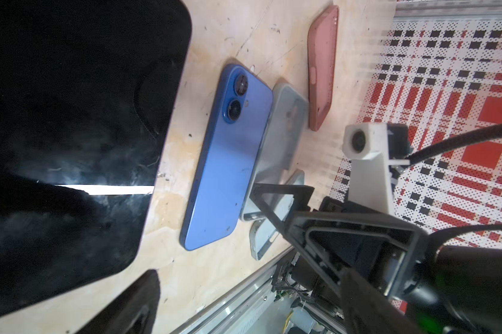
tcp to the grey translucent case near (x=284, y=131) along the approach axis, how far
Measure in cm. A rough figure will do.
18 cm
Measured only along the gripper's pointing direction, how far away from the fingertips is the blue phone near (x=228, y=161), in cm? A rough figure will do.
10 cm
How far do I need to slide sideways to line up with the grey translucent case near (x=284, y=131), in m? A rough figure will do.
right by 0.05 m
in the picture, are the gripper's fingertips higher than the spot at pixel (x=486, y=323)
yes
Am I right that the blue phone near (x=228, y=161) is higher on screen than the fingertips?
yes
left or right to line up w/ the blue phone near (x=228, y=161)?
left
